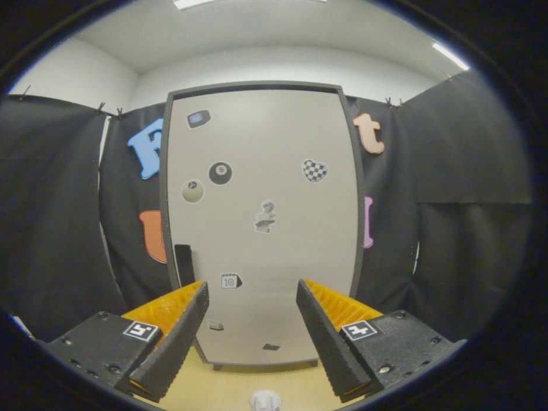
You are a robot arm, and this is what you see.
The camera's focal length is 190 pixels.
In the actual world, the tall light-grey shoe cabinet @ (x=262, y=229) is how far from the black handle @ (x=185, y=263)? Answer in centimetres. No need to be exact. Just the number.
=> 16
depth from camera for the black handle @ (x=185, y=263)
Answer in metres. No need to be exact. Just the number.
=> 0.31
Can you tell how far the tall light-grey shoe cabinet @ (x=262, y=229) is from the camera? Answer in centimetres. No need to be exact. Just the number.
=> 34
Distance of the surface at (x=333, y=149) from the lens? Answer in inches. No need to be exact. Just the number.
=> 14
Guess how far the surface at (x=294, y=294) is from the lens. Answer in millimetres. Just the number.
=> 346
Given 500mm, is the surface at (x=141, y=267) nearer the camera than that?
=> no
